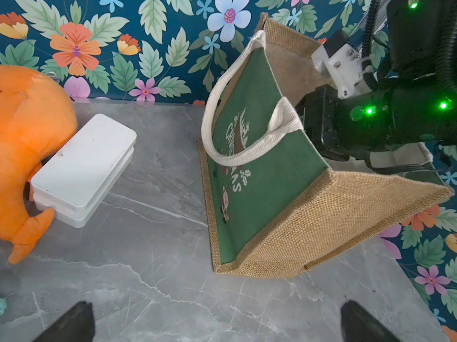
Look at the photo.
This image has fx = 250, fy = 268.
Prompt: Give me the fingertip distance to the bag @ x=262, y=185. Use meters. Round it. Answer in a sentence.
Response: The bag @ x=262, y=185 lies roughly 0.19 meters from the fingertips.

Prompt: Do you need to move left to be aligned with the orange plush toy @ x=4, y=140?
Response: Yes.

Prompt: What distance along the pointing axis separates the jaws from the orange plush toy @ x=4, y=140, in meters? Round it. Answer in a sentence.
Response: Along the gripper's pointing direction, the orange plush toy @ x=4, y=140 lies ahead of the fingertips by 0.20 meters.

